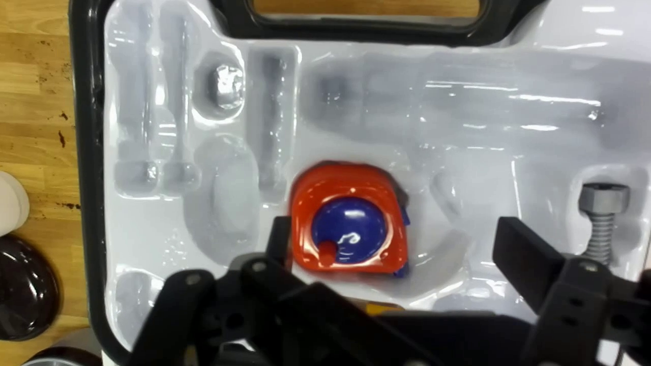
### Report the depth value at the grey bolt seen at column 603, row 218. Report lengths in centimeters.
16.7 centimeters

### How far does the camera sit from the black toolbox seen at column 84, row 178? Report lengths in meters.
0.203 meters

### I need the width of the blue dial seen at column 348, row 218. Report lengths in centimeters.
3.4 centimeters

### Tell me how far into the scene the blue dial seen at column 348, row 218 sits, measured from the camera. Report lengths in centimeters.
17.2 centimeters

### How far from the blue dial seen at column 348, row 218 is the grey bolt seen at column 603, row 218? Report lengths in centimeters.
11.4 centimeters

